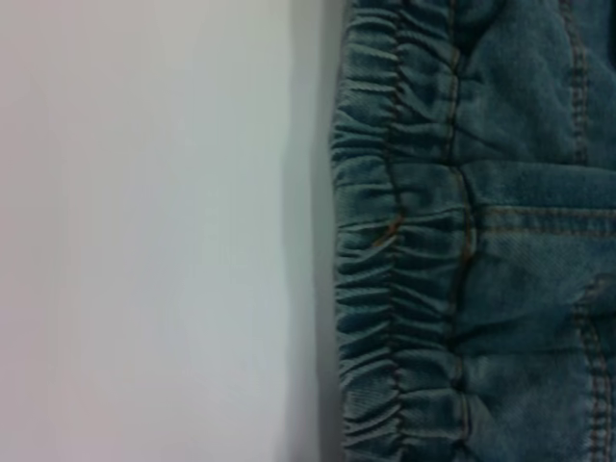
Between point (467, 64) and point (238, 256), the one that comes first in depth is point (238, 256).
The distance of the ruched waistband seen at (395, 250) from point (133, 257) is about 8.3 cm.
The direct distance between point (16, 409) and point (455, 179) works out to 15.2 cm.
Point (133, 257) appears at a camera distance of 16.9 cm.
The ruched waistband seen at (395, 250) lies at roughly 19.4 cm from the camera.
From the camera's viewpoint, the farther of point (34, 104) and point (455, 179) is point (455, 179).
